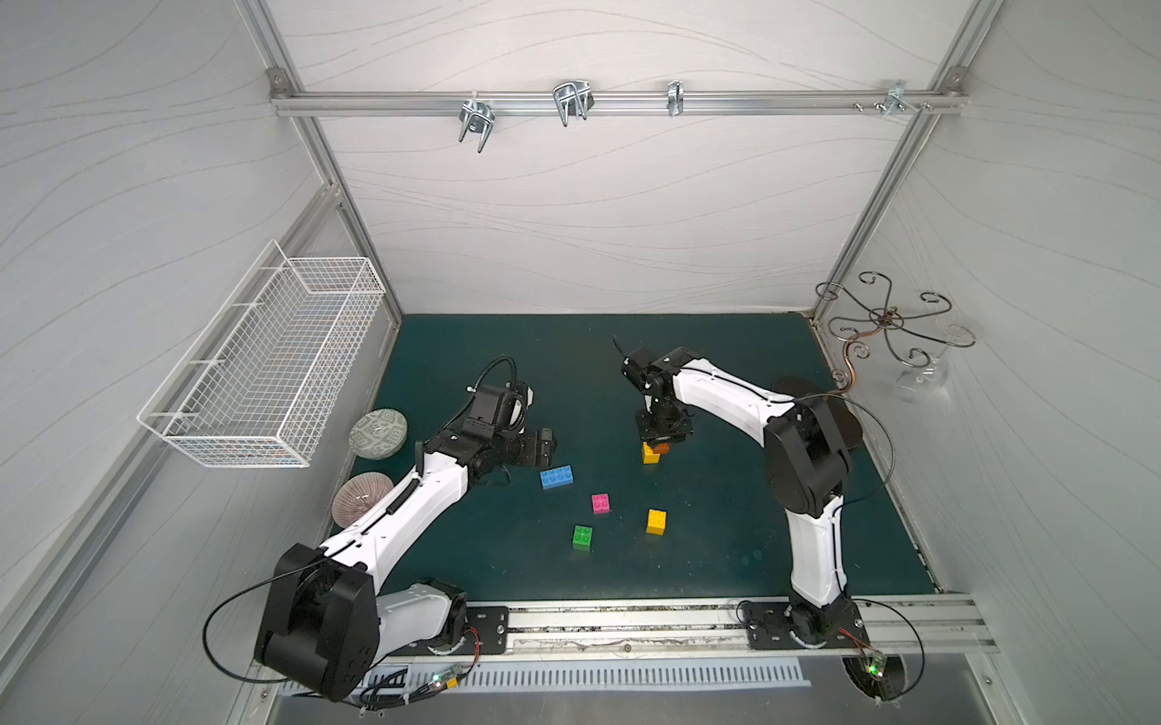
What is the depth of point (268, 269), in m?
0.755
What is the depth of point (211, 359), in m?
0.620
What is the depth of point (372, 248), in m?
1.078
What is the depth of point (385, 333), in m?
1.220
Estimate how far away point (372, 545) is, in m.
0.446
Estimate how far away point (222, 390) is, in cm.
63.7
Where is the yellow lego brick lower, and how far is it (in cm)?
(656, 520), 83.5 cm
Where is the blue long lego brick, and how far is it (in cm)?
(552, 478), 91.6 cm
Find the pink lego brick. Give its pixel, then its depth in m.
(601, 501), 0.881 m
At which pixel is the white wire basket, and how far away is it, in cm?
(255, 383), 69.3 cm
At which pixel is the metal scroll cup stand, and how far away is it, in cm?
(860, 329), 81.6 cm
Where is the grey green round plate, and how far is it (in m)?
(376, 434), 0.977 m
